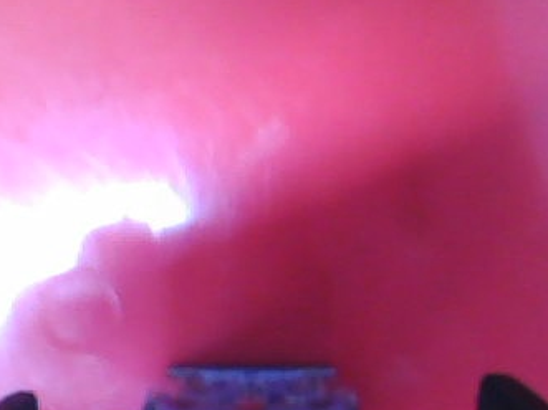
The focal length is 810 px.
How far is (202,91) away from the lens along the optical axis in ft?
0.478

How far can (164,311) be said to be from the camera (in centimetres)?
15.1

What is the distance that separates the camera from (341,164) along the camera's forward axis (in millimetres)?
149

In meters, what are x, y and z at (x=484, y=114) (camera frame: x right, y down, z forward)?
(0.038, -0.016, 0.149)

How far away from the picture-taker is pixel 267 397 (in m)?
0.140

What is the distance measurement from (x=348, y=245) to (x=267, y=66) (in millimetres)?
36

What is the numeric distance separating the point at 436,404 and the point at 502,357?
15mm

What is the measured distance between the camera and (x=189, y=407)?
13.3cm

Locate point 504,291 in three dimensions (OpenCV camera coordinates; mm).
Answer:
(43, 16, 153)

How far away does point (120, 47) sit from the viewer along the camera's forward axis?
5.67 inches

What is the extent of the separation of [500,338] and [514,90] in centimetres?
4.6

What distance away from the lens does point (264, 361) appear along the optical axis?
0.502 feet

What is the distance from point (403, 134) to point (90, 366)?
0.237 feet

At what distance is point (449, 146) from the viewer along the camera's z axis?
0.149m

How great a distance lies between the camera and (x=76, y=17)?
0.143 m

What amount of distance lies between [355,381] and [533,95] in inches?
2.44

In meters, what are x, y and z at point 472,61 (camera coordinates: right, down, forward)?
(0.035, -0.025, 0.147)
